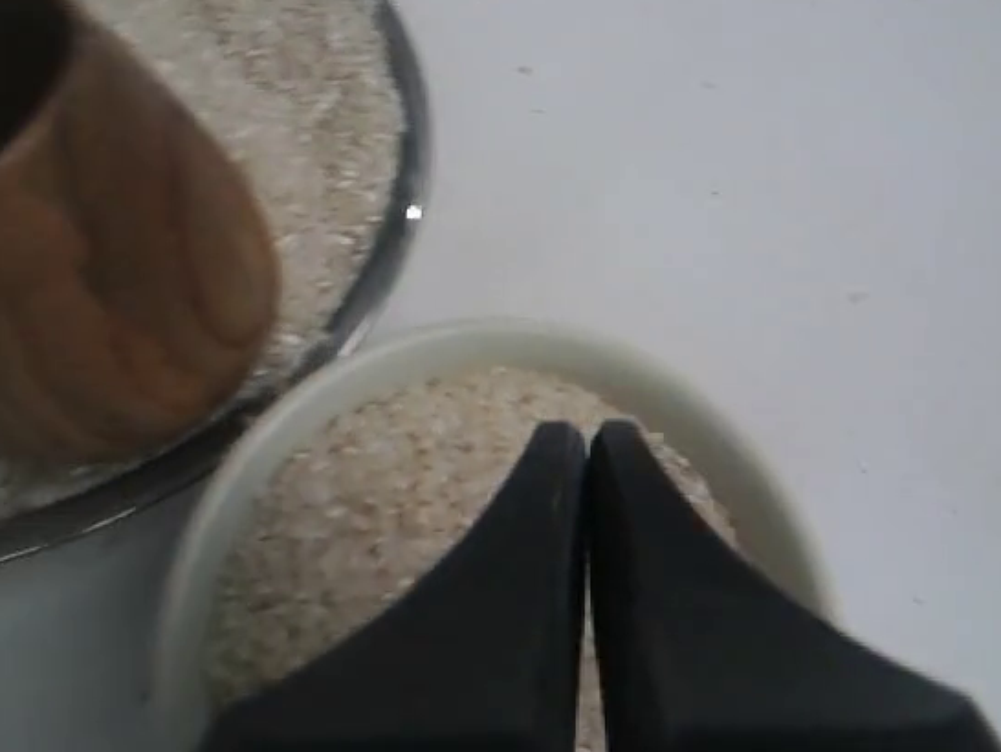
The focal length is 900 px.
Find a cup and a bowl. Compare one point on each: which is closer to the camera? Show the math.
Cup: pixel (118, 254), depth ≈ 14.5 cm
Bowl: pixel (230, 474), depth ≈ 17.4 cm
Depths: 14.5 < 17.4
Answer: cup
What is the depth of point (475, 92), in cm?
30.1
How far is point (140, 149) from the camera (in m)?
0.148
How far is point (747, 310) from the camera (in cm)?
27.9
